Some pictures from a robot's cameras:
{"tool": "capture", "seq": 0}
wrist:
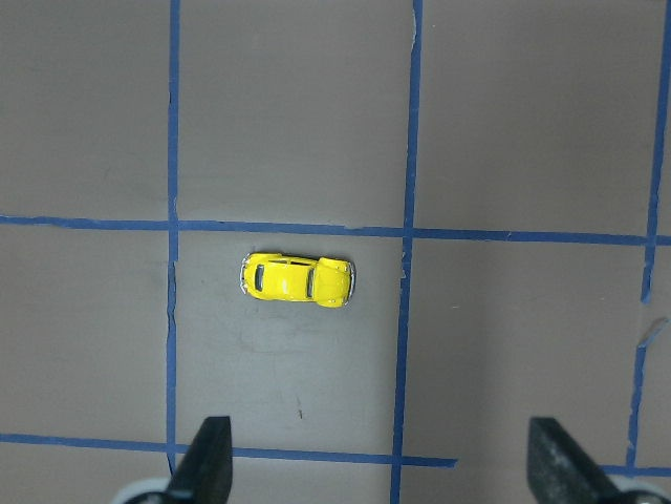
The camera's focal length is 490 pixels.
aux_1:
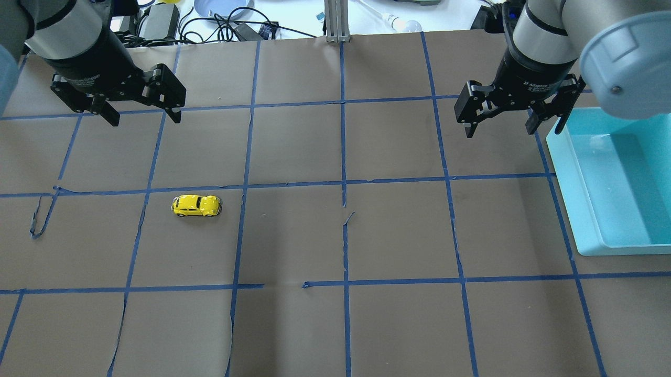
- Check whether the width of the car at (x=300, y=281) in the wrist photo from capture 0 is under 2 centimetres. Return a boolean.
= False
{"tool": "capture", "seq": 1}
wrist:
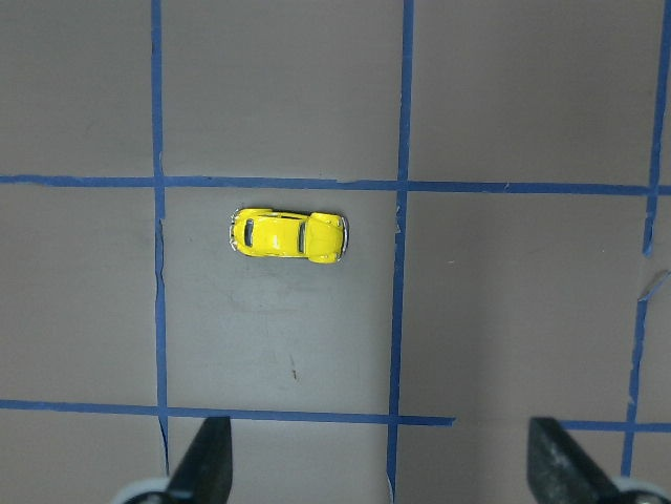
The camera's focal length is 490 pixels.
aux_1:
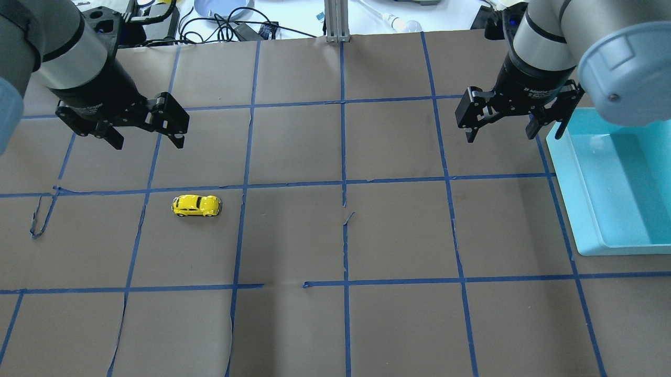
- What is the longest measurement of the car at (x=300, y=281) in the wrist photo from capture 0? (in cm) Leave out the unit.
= 11.2
